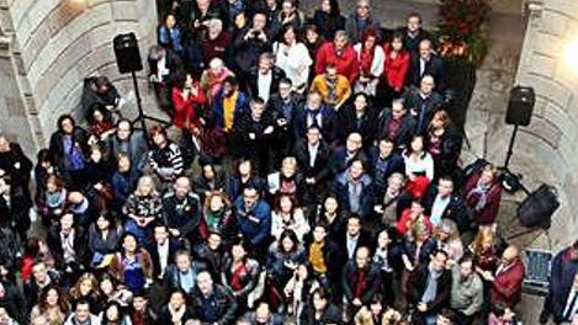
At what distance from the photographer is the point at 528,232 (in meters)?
14.0

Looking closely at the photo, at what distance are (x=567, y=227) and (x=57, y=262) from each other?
6146 millimetres

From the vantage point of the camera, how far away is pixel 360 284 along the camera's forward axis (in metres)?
11.9

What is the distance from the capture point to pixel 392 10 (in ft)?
55.2

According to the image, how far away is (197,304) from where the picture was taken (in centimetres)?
1143

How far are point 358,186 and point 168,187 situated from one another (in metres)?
2.29

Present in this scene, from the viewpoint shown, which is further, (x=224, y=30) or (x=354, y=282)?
(x=224, y=30)

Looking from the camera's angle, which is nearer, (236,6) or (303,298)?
(303,298)

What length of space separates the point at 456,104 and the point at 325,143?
2.87m

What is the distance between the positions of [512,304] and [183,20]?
582cm

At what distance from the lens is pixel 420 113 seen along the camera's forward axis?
13.1m

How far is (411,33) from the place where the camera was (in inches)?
538

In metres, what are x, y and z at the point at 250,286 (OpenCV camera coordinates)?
(-0.39, 1.27, 11.70)

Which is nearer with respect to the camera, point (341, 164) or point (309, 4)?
point (341, 164)

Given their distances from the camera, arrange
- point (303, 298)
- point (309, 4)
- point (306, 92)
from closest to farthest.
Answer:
1. point (303, 298)
2. point (306, 92)
3. point (309, 4)

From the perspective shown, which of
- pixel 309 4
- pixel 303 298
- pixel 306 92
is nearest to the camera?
pixel 303 298

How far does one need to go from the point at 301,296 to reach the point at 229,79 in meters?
3.02

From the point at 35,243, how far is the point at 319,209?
3065 mm

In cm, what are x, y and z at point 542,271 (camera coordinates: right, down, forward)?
(295, 127, 1324)

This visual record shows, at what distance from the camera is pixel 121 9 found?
14870 mm

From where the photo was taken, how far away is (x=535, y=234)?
14075 mm

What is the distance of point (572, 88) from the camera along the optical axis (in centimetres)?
1374

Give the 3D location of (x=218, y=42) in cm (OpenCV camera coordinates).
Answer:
(-87, -150, 1409)
